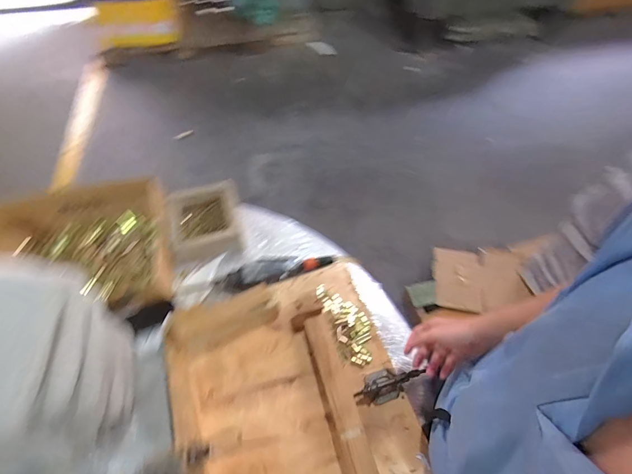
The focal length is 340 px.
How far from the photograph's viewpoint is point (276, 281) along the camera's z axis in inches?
31.12

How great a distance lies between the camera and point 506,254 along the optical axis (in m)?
1.524

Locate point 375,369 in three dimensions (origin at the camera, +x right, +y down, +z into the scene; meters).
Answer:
(0.122, 0.271, 0.698)

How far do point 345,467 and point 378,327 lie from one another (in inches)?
10.68

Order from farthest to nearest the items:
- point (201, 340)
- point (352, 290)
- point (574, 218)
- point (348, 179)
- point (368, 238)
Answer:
point (348, 179), point (368, 238), point (574, 218), point (352, 290), point (201, 340)

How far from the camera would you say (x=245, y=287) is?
0.788 metres

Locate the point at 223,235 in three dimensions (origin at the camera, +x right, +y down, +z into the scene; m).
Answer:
(-0.214, -0.003, 0.790)

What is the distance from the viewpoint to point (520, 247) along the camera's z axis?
1515 mm

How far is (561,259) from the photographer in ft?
3.952

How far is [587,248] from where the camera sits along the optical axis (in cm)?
123.6

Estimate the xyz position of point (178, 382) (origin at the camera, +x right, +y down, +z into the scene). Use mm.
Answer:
(-262, 276, 650)

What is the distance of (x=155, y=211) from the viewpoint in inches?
32.69

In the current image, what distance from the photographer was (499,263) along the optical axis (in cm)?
153.3

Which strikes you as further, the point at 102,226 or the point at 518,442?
the point at 102,226

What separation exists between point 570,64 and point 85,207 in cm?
269.4

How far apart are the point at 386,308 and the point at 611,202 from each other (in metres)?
0.929

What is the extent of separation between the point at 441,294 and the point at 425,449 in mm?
926

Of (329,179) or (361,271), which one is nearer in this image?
(361,271)

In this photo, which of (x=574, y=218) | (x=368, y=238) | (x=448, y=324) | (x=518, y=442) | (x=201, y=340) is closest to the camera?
(x=518, y=442)

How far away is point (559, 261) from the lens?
47.07 inches

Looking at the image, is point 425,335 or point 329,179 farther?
point 329,179

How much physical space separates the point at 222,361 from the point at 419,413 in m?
0.411

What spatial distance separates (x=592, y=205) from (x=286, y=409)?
119.3 centimetres
